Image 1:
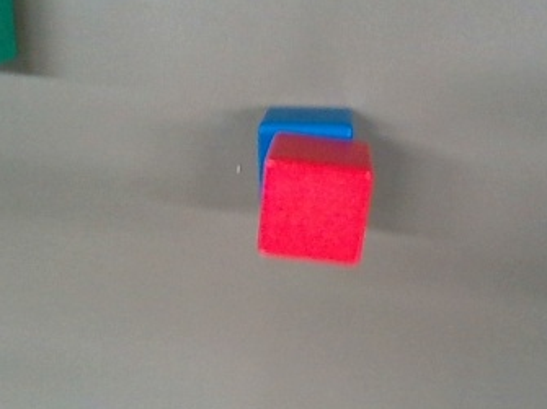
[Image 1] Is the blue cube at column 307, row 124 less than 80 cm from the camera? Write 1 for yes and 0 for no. 1
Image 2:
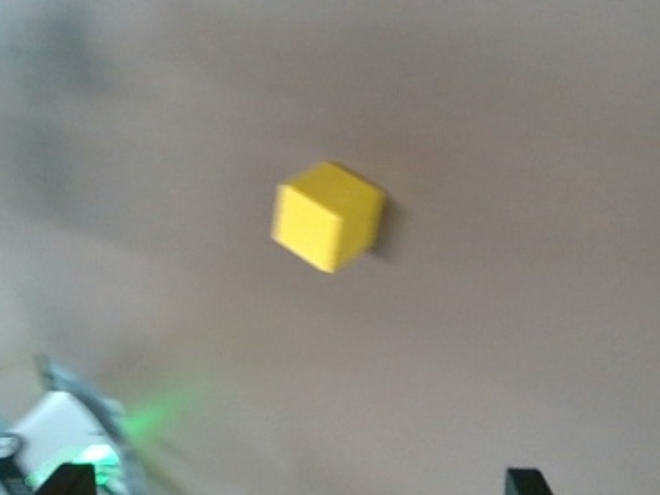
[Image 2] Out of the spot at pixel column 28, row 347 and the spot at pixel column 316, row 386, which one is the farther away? the spot at pixel column 28, row 347
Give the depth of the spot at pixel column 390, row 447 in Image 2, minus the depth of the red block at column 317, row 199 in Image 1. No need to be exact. 30 cm
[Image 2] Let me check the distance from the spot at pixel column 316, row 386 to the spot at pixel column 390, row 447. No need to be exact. around 8 cm
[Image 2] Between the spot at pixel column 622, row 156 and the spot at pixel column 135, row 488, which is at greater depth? the spot at pixel column 135, row 488
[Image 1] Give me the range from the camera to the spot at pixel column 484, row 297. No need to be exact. around 40 cm
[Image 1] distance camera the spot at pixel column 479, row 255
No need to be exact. around 39 cm
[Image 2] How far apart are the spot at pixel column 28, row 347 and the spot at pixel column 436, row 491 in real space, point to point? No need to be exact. around 73 cm
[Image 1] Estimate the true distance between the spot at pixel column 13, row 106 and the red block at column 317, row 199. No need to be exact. around 22 cm
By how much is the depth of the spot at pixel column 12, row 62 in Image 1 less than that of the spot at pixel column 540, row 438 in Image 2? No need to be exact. 9 cm
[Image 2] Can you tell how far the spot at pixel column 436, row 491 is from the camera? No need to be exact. around 58 cm
